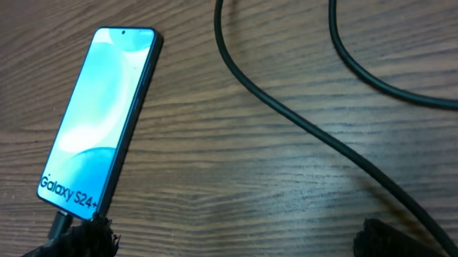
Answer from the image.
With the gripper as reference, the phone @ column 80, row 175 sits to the left.
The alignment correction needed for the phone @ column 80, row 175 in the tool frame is 12 cm to the left and 4 cm down.
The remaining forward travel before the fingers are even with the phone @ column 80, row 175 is 9 cm.
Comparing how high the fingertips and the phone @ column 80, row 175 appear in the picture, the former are lower.
